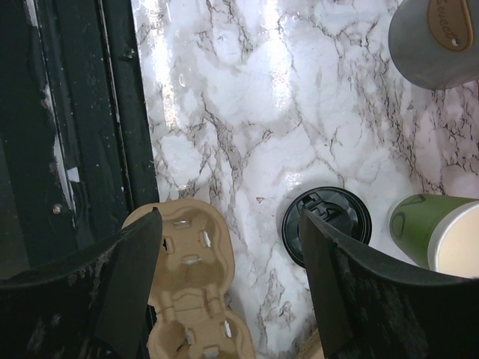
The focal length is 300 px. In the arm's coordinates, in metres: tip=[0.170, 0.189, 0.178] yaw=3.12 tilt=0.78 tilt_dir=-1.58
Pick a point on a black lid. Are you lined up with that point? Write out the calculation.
Black lid: at (334, 205)
Spot straight below the gripper: (237, 185)
Offset right in the picture ≈ 0.103 m
Offset up in the picture ≈ -0.020 m
Picture right, in the arm's axes = (cos(yaw), sin(yaw)) = (cos(3.12), sin(3.12)) = (-1.000, 0.022)
Picture up, in the arm's axes = (-sin(yaw), cos(yaw)) = (-0.022, -1.000)
Move = offset right × picture right + offset up × picture up = 0.103 × (-1.000, 0.022) + (-0.020) × (-0.022, -1.000) = (-0.103, 0.022) m
New position = tip + move = (0.170, 0.189) + (-0.103, 0.022) = (0.067, 0.211) m
Distance to move = √((-0.103)² + 0.022²) = 0.105 m
Lined up (within 0.02 m)? 0.105 ≥ 0.02, so no
